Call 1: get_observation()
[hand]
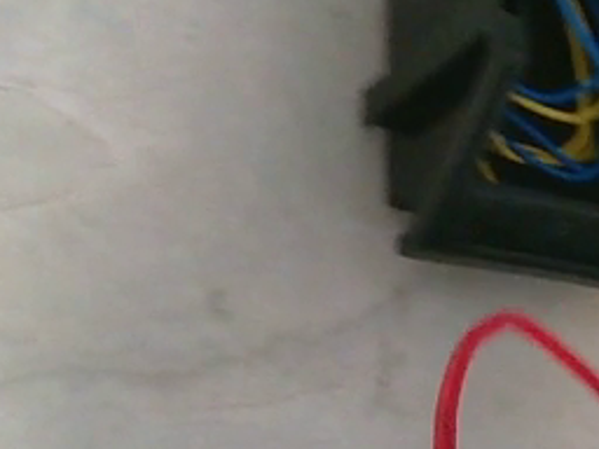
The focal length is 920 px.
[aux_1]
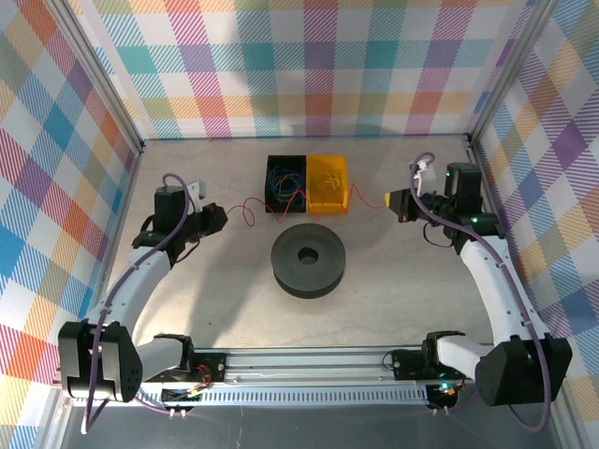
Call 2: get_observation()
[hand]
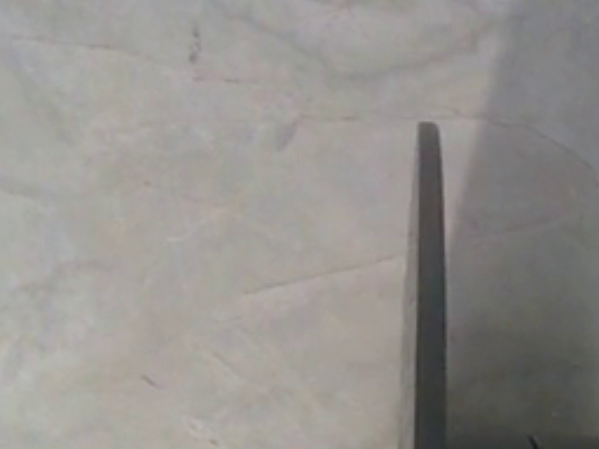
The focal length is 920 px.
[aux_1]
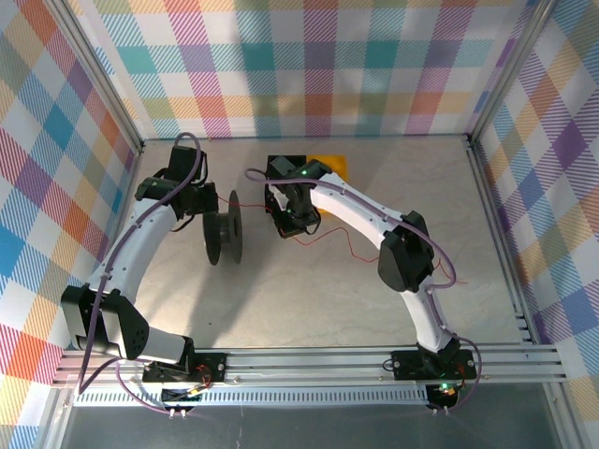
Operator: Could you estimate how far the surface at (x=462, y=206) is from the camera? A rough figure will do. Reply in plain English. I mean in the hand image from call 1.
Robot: Close to 26 cm.
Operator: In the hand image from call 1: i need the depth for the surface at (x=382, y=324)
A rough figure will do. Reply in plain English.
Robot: Maybe 29 cm.
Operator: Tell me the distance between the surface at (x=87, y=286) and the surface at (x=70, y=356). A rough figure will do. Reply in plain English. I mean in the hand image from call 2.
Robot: roughly 2 cm
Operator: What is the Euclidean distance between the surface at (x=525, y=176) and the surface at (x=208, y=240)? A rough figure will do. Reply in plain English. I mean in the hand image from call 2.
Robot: roughly 10 cm
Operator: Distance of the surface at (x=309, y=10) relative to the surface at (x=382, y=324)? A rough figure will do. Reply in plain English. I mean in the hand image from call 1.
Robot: About 11 cm.
